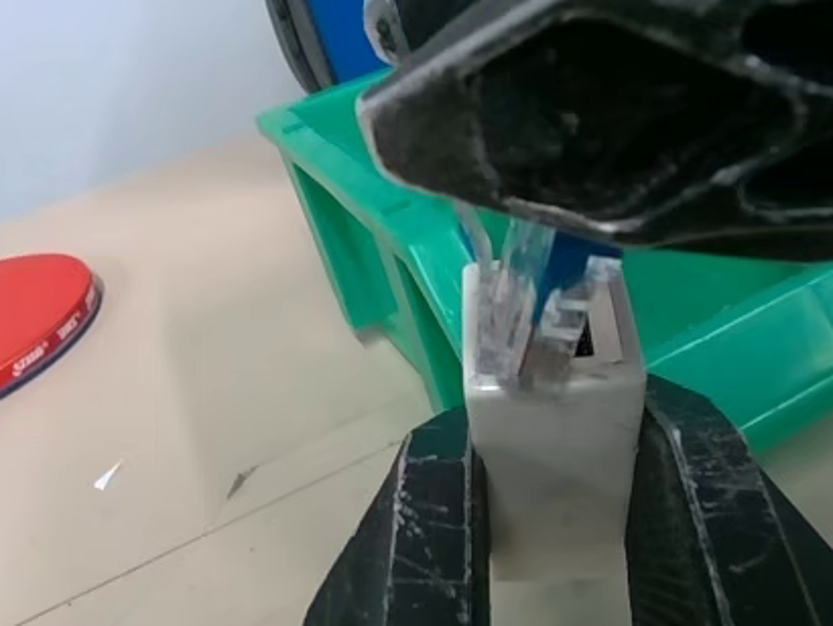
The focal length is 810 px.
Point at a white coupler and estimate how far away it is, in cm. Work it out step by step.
Location: (553, 435)
Endpoints: (470, 421), (641, 421)
Size in the image = 641 − 470 = 171 px
True size ≈ 1.7 cm
Depth = focal length × true size / size in the image = 810 × 1.7 / 171 = 8.1 cm
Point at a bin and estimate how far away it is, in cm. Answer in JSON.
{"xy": [805, 324], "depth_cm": 16.6}
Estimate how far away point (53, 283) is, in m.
0.364
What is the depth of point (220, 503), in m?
0.220
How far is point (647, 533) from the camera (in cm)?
7.6
